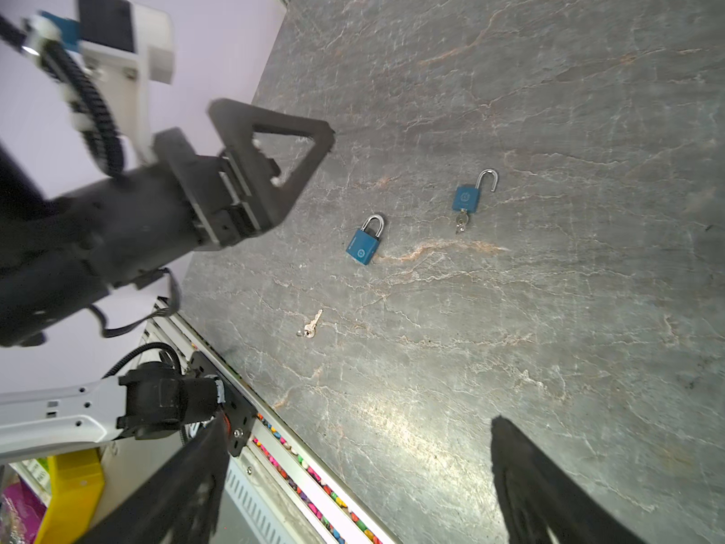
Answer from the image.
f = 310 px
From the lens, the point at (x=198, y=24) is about 0.59 meters away.
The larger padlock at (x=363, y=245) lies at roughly 0.40 meters from the camera.
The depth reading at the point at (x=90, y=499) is 0.63 meters.
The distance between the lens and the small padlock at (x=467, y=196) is 0.34 meters.
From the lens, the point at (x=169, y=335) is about 0.64 meters away.
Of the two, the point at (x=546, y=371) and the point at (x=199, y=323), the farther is the point at (x=199, y=323).
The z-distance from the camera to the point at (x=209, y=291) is 0.60 meters.
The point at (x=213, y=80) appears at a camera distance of 0.63 meters.
